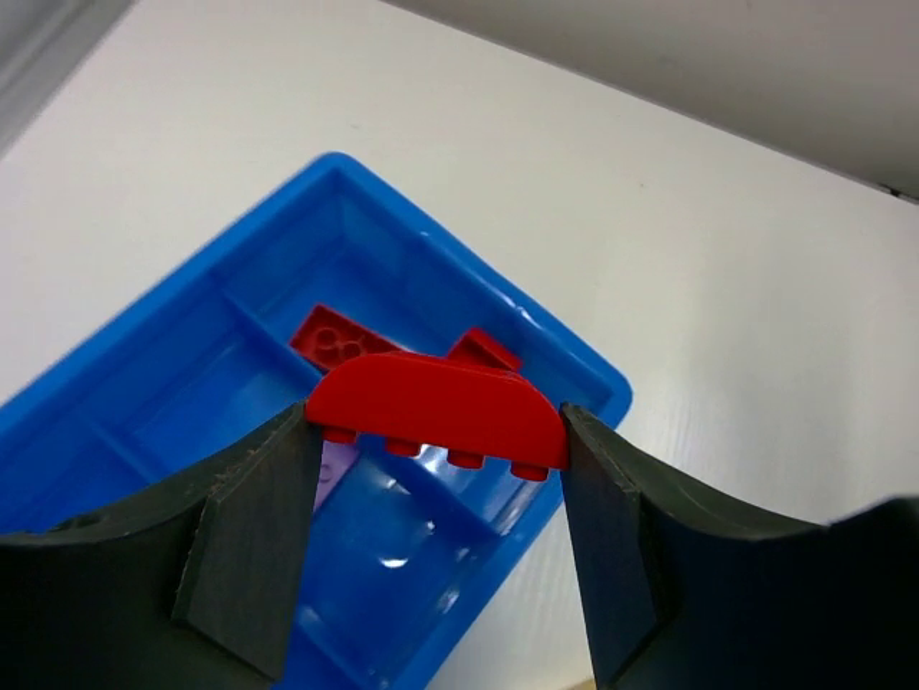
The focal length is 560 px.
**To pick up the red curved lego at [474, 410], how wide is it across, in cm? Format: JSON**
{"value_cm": 2.0}

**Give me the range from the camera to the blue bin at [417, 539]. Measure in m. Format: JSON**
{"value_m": 0.300}

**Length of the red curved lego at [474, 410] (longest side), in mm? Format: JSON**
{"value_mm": 58}

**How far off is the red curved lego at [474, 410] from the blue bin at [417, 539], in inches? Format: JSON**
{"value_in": 7.6}

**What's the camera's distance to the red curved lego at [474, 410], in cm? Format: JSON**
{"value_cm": 13.1}

